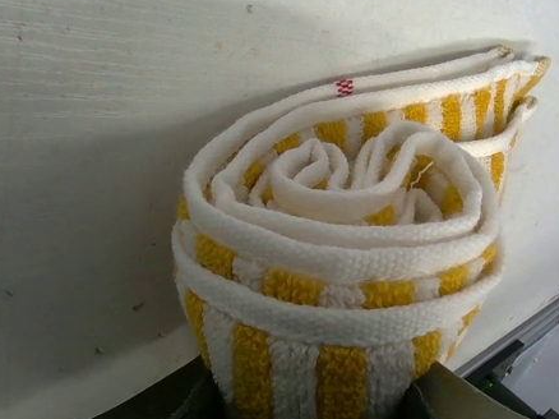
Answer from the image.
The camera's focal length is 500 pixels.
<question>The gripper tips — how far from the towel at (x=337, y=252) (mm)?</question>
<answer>63 millimeters</answer>
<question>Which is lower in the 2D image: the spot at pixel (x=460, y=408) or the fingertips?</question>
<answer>the spot at pixel (x=460, y=408)</answer>
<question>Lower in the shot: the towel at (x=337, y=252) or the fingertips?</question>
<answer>the fingertips</answer>
